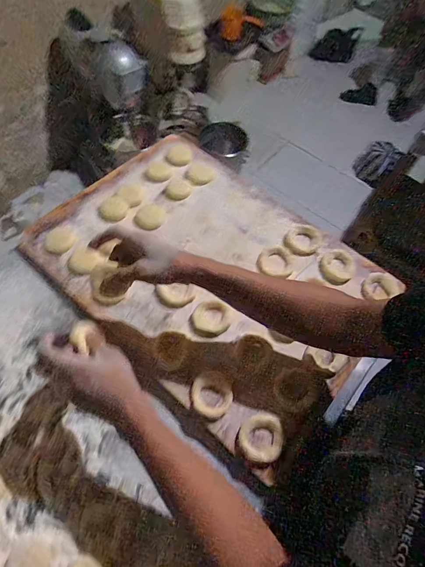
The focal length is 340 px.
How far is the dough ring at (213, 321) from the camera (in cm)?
56.7
